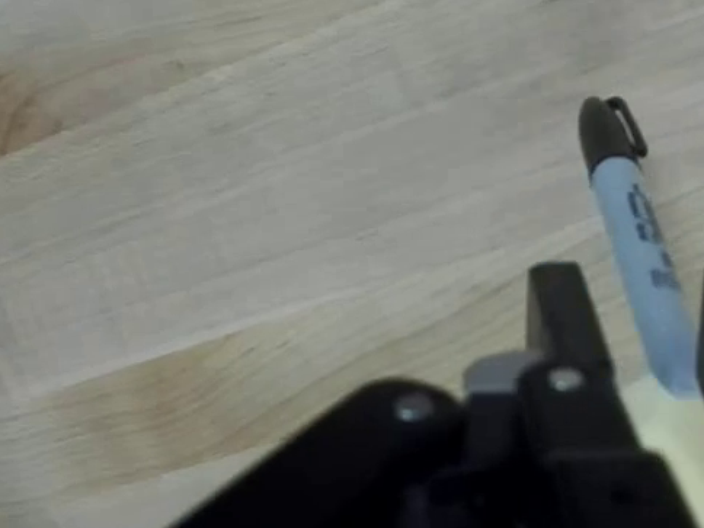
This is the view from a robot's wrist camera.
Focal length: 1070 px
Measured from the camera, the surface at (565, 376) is thirteen centimetres away.
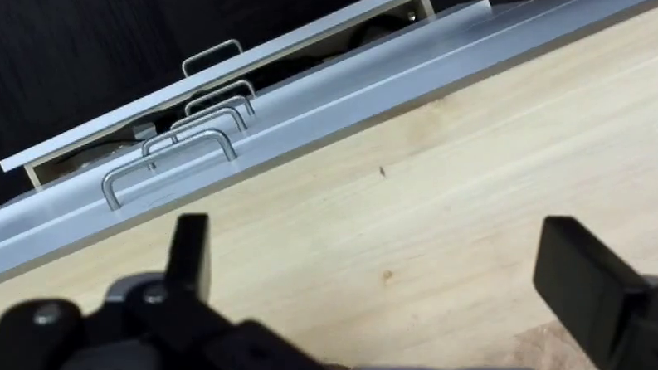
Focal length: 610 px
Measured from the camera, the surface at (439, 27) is eighty-one centimetres away.
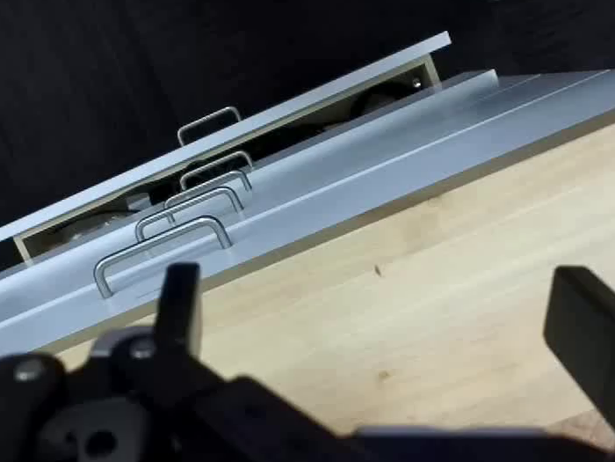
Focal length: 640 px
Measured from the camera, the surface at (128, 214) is one hundred centimetres away.
